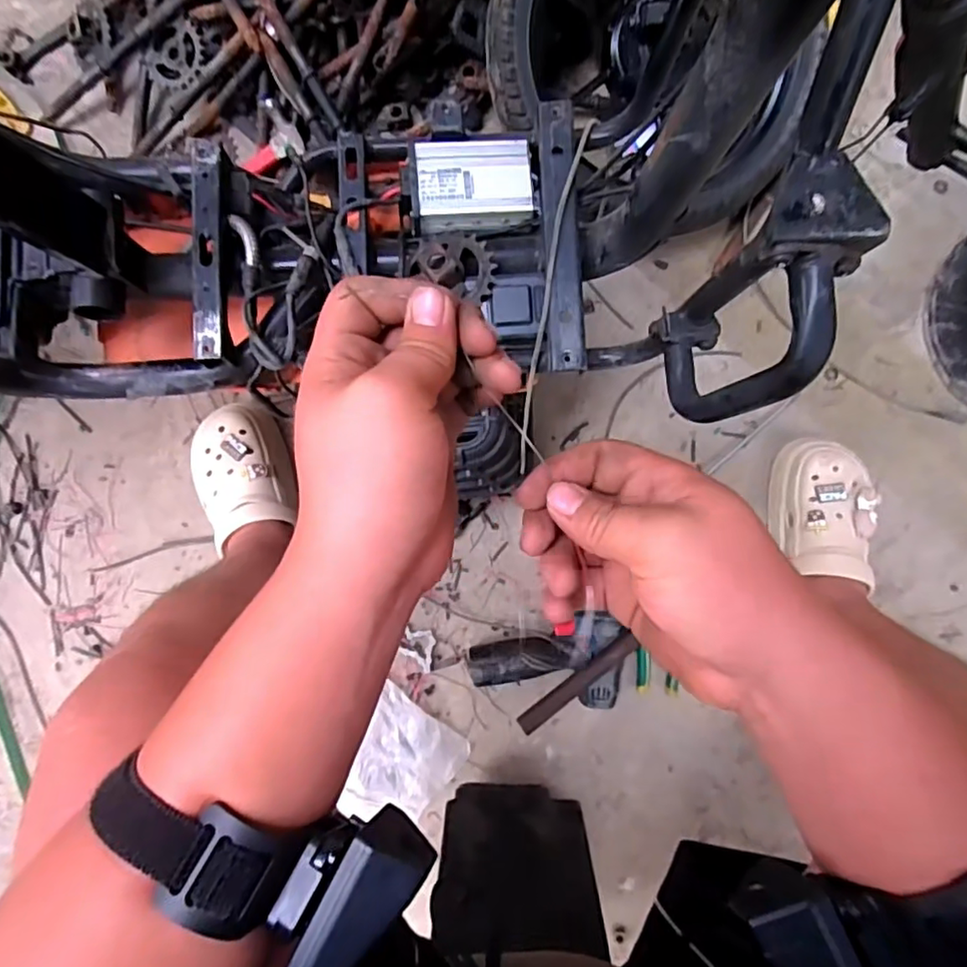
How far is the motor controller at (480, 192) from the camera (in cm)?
52.1
